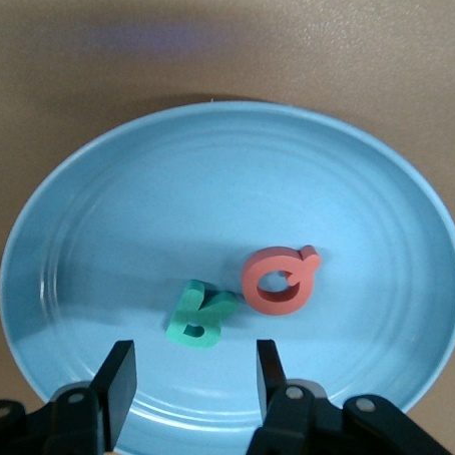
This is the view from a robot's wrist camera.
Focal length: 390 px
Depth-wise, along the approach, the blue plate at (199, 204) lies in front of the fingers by 0.7 cm.
